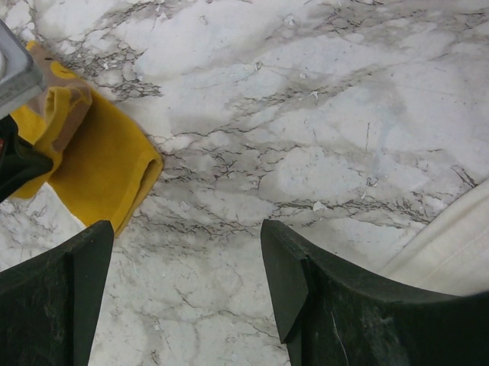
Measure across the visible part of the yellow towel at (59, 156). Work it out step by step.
True size ≈ 12.9 cm
Edge pixels: (27, 197), (105, 99)
Size in pixels = √((105 − 27)² + (197 − 99)²) = 125 px
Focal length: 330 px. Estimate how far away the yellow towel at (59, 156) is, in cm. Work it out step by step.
Depth = focal length × true size / size in pixels = 330 × 12.9 / 125 = 34.1 cm
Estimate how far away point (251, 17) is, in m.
0.299
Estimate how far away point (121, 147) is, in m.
0.345
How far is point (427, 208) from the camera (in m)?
0.228
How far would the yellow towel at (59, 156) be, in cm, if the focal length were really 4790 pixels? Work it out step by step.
Depth = focal length × true size / size in pixels = 4790 × 12.9 / 125 = 494.3 cm
